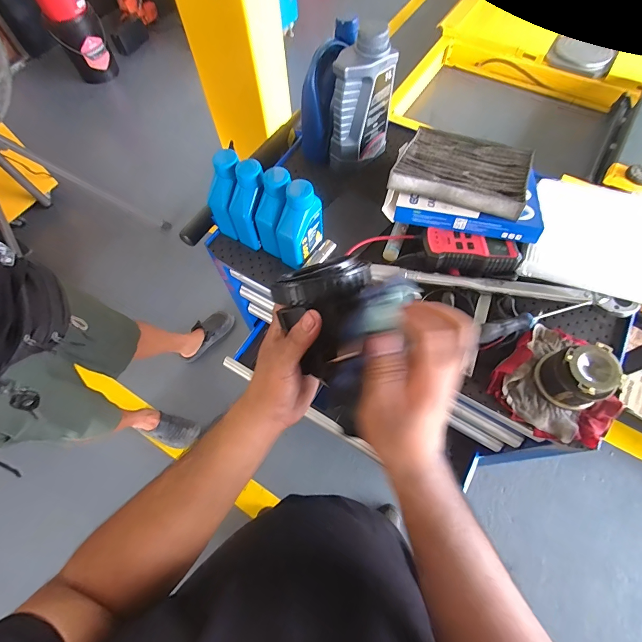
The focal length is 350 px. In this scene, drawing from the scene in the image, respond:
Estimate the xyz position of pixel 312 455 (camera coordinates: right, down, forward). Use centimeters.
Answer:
(-2.1, 32.0, 82.6)

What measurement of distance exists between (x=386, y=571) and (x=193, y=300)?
182.5 cm

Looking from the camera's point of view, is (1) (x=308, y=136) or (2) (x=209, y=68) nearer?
(1) (x=308, y=136)

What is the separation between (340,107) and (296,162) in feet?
0.55

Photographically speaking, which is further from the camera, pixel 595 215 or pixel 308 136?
pixel 308 136

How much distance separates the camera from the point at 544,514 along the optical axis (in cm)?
124.1

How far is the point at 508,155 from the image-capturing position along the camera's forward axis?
0.63m

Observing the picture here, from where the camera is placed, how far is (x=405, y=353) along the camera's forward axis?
0.871 feet

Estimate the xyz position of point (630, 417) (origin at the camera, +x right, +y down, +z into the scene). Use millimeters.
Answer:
(1281, 401, 1443)

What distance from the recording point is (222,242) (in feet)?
2.09

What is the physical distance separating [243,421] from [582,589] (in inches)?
58.97

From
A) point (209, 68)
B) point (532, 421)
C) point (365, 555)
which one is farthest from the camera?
point (209, 68)

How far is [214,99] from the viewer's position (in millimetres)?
1213

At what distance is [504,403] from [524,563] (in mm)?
1118

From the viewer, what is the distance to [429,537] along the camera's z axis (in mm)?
283

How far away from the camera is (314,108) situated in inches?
25.08

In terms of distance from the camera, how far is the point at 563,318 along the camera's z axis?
0.55 meters

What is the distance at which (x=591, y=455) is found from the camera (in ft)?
4.32

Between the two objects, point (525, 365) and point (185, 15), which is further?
point (185, 15)

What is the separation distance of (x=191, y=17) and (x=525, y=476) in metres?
1.87

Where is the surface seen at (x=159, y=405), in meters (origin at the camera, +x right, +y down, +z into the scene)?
(-0.704, 0.367, 1.517)

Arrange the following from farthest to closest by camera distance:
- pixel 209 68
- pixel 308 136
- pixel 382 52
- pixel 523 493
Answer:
pixel 523 493 > pixel 209 68 > pixel 308 136 > pixel 382 52

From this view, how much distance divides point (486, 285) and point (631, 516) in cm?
134.4
